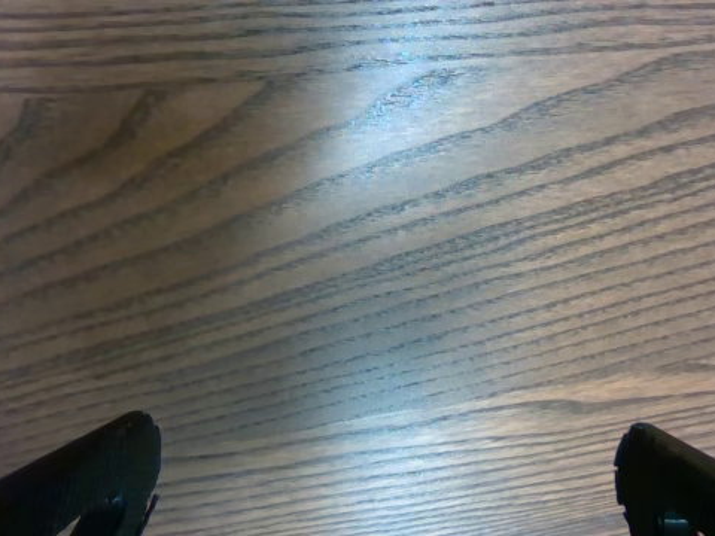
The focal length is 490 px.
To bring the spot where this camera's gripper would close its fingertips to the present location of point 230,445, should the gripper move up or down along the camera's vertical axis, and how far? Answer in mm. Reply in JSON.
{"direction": "down", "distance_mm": 30}

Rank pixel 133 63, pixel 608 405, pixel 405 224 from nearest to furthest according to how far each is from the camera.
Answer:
pixel 133 63
pixel 405 224
pixel 608 405

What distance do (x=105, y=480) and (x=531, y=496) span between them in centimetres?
17.9

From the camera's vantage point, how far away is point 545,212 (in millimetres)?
163

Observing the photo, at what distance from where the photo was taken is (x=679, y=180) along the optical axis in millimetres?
165

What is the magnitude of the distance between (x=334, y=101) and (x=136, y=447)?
0.105 m

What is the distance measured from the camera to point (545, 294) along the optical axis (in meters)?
0.173

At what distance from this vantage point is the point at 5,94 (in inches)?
5.39

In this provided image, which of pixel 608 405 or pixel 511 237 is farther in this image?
pixel 608 405

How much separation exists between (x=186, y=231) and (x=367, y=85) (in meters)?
0.071

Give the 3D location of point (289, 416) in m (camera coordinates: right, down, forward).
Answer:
(-0.024, 0.054, 0.177)

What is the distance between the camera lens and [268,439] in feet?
0.587

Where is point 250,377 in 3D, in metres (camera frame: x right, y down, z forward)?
(-0.036, 0.038, 0.170)

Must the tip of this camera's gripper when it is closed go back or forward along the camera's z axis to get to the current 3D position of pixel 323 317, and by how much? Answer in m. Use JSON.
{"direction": "forward", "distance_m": 0.072}

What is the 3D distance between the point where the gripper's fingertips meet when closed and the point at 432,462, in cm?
10.8

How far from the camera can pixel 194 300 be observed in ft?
0.525

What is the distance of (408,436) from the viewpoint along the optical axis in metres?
0.185

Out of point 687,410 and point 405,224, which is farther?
point 687,410

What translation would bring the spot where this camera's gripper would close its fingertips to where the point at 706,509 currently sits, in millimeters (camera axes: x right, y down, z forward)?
(45, 2, -29)

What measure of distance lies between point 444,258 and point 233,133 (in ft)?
0.256

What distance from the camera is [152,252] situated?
0.154m

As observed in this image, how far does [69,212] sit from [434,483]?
0.162 meters

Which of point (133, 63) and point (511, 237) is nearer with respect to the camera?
point (133, 63)

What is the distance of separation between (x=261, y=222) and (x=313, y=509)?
0.116 metres

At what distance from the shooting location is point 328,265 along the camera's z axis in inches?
6.34

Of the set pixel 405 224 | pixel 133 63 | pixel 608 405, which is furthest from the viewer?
pixel 608 405

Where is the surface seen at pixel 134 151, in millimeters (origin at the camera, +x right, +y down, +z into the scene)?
(-64, -34, 145)
